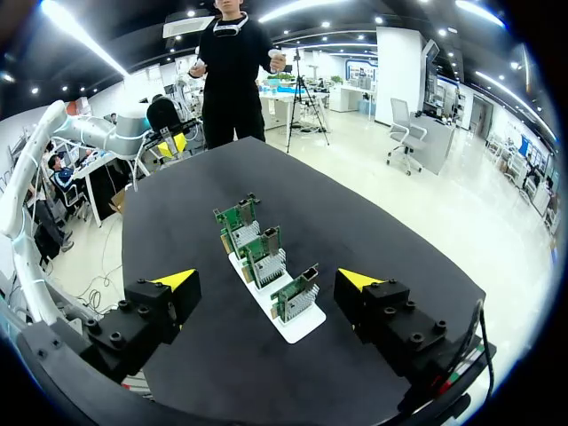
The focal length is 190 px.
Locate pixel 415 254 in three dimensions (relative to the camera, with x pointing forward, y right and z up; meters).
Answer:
(0.326, 0.324, -0.107)

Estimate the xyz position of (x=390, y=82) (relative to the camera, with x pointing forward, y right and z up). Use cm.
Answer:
(274.9, 251.1, 265.2)

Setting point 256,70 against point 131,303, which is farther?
point 256,70

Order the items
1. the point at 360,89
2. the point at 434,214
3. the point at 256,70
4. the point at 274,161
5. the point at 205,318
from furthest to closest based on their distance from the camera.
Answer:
the point at 360,89 → the point at 434,214 → the point at 256,70 → the point at 274,161 → the point at 205,318

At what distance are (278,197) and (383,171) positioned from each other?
208.6 cm

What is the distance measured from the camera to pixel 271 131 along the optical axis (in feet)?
10.620

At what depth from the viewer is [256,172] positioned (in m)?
0.631

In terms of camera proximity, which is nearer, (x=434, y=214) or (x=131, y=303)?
(x=131, y=303)

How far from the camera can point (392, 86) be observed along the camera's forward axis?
275.9 cm

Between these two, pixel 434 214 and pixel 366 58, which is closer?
pixel 434 214

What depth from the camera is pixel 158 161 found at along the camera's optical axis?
6.918 ft

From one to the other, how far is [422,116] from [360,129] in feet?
5.125

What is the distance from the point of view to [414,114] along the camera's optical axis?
1819 mm

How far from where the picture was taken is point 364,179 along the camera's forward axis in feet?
6.335

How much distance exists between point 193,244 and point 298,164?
1.423 ft

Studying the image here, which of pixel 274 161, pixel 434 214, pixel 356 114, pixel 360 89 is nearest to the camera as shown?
pixel 274 161

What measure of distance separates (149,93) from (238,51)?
194.15 inches

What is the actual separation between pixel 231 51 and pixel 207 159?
673 millimetres

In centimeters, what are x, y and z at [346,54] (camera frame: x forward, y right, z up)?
(412.5, 232.4, 484.1)

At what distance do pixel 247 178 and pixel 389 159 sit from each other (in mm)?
2359

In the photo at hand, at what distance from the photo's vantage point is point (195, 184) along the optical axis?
617mm

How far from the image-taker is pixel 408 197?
164.5 cm

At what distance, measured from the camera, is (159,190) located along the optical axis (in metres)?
0.619
